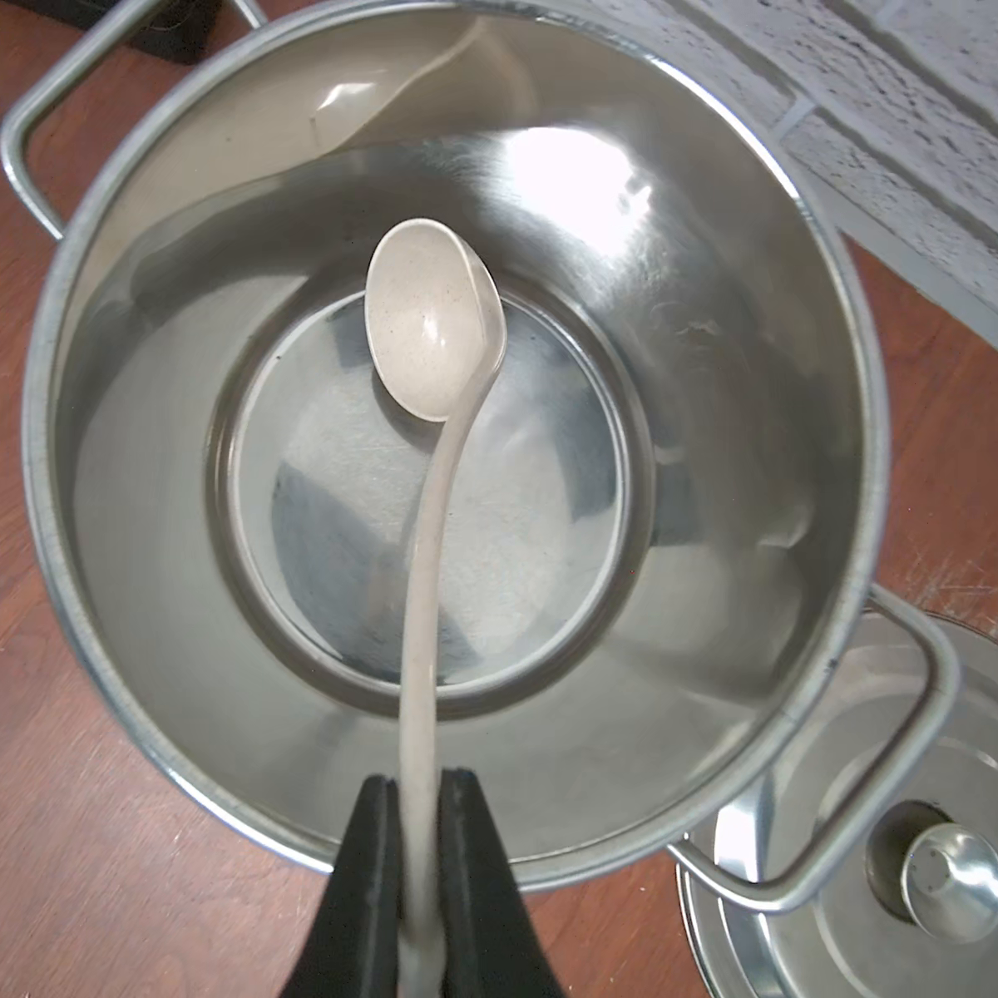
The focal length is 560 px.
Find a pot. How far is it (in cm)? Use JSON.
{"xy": [667, 511], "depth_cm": 29.9}
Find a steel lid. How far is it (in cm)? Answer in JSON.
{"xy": [977, 899], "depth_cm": 29.6}
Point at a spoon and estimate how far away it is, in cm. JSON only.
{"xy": [434, 309], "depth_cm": 25.7}
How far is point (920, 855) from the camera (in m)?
0.302
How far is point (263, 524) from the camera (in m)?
0.320
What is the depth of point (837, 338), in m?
0.180
